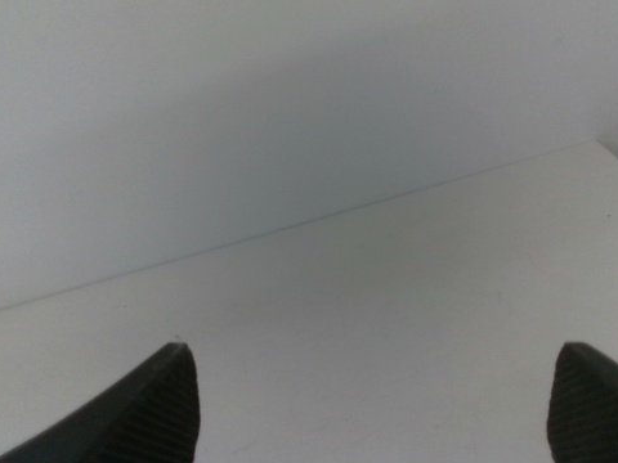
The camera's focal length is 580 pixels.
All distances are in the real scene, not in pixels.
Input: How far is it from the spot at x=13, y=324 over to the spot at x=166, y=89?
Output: 31.9 centimeters
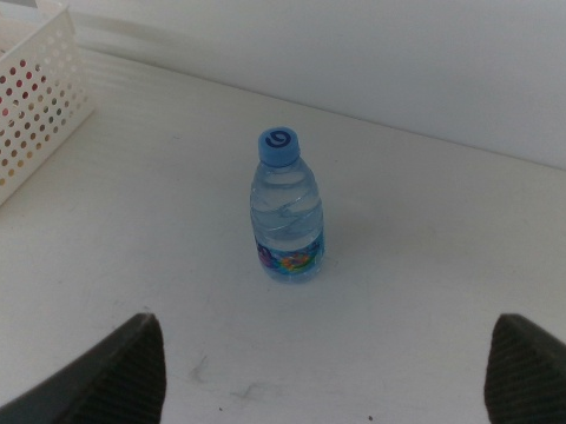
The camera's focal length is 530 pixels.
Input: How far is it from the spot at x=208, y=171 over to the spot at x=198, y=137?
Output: 6.4 centimeters
